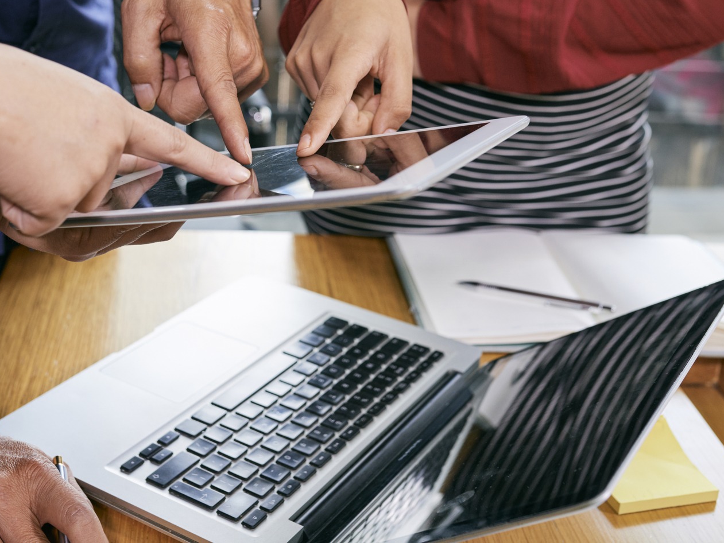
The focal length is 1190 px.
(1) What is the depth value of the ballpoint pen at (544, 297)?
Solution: 89.9 centimetres.
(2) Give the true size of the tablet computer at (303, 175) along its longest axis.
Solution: 26.3 centimetres.
